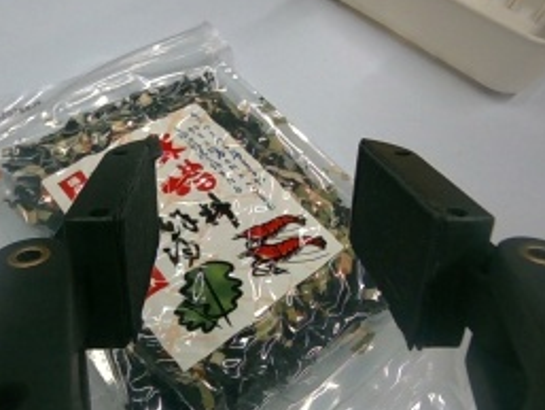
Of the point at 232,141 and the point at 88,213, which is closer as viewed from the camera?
the point at 88,213

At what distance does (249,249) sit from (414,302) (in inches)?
5.29

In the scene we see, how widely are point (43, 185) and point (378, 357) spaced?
177 millimetres

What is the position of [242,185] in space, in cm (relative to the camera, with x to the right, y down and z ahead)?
(-1.6, -1.0, 23.9)

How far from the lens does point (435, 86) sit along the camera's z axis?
34.3cm

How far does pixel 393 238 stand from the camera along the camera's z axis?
0.10m

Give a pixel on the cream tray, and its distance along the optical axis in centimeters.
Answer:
[459, 15], 32.2 centimeters

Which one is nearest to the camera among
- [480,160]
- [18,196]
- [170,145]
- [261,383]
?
[261,383]

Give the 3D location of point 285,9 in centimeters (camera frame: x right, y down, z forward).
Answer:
(0.9, -15.6, 36.7)

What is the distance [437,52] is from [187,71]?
0.616ft

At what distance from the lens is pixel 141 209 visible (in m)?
0.09

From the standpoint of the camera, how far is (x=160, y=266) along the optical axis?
0.664 ft

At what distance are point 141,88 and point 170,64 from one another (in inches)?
1.19

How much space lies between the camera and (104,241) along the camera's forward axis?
0.08m

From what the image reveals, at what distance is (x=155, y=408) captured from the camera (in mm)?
169

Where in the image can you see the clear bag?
(98, 145)

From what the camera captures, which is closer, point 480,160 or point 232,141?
point 232,141

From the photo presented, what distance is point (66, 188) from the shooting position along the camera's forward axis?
0.713ft

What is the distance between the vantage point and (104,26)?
12.41 inches
